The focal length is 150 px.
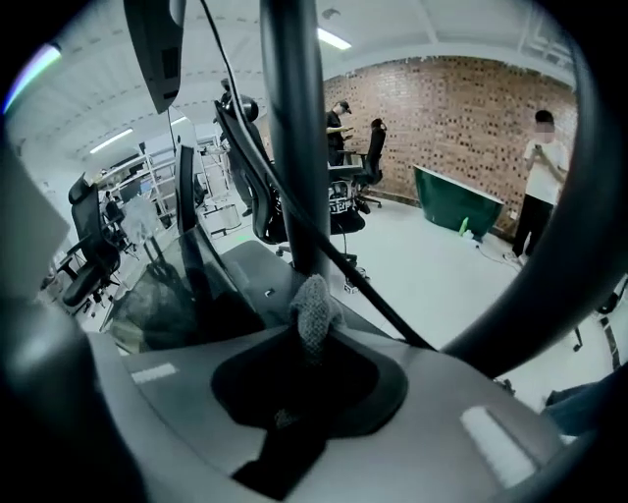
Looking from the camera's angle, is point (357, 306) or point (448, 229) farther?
point (448, 229)

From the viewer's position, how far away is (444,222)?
1.538m

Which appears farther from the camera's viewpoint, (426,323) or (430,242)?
(430,242)

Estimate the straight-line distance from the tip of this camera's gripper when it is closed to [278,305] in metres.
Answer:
0.046

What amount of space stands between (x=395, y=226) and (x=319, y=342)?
1861mm

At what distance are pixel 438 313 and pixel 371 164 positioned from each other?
1.774 metres

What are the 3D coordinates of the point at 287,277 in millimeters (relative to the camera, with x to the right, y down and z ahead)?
(-33, 30, 173)

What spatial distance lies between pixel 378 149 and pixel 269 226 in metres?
1.804

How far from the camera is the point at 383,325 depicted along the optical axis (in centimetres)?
68.8

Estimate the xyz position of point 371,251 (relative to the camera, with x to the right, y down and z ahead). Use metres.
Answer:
(0.501, -0.005, 1.255)

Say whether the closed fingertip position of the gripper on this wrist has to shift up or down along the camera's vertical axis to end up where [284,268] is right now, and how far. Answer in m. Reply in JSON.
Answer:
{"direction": "up", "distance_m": 0.032}

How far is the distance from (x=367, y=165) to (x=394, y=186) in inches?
37.78

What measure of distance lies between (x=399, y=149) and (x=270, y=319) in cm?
289.6

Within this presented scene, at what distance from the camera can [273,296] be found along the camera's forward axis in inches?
5.96

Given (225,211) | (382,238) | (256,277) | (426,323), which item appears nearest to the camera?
(256,277)

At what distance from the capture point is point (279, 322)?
5.09 inches

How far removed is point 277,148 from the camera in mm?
106

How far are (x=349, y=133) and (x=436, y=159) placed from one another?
1.659 meters

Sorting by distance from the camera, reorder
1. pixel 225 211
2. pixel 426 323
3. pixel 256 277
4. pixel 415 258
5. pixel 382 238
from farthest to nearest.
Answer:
pixel 225 211, pixel 382 238, pixel 415 258, pixel 426 323, pixel 256 277

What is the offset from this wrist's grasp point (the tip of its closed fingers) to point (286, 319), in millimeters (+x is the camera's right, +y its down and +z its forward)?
(-19, 9, 22)

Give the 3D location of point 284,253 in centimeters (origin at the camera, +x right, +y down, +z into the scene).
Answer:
(-27.2, 1.3, 131.3)

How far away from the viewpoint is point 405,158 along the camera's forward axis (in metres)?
1.951

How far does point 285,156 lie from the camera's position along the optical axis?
10.7 cm

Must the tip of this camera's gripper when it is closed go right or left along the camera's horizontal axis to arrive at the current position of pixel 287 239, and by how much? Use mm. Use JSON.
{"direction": "left", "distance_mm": 125}

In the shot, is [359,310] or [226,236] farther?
[226,236]

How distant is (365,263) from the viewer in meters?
1.133

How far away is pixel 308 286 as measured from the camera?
10.3 centimetres
